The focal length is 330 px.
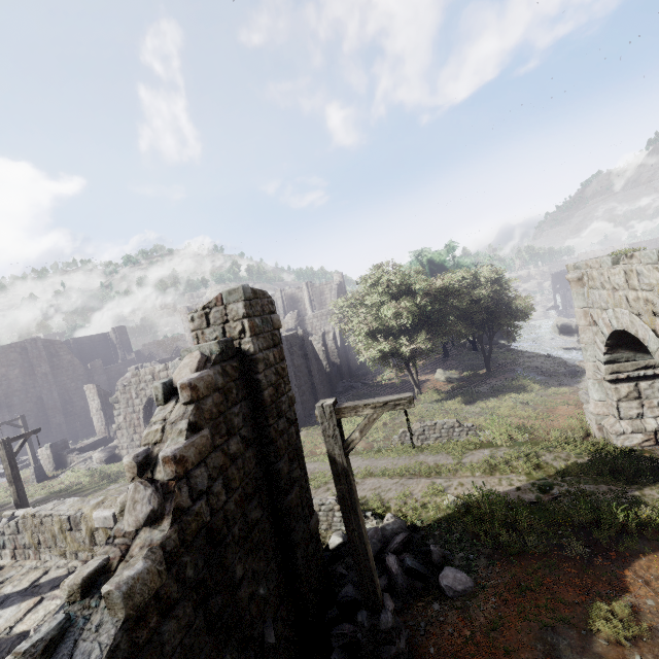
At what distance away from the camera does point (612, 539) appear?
718cm

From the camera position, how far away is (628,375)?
1030 centimetres

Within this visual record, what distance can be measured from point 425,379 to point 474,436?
14136mm

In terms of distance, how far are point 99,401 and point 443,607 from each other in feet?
103

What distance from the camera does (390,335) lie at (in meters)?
20.3

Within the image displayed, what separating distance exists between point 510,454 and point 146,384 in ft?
70.2

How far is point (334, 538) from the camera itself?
29.6 ft

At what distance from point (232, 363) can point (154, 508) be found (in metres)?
2.57

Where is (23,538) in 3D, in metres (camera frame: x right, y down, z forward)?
(-8.46, 5.76, 9.10)

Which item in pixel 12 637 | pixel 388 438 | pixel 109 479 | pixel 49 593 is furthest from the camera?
pixel 109 479

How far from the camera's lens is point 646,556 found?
6586 mm

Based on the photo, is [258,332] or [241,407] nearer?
[241,407]

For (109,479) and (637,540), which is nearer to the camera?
(637,540)

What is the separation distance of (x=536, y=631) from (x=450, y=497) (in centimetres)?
395

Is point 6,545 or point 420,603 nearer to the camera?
point 420,603

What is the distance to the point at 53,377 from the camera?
38062mm

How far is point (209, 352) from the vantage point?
228 inches

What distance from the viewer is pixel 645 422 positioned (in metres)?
10.4

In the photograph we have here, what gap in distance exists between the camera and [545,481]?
962cm

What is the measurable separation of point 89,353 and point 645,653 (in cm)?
5931

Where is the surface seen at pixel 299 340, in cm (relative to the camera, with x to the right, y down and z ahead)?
(-221, 78, 2392)

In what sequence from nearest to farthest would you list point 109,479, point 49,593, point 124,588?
point 124,588, point 49,593, point 109,479

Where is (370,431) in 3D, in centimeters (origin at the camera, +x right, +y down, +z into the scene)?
(209, 526, 1692)
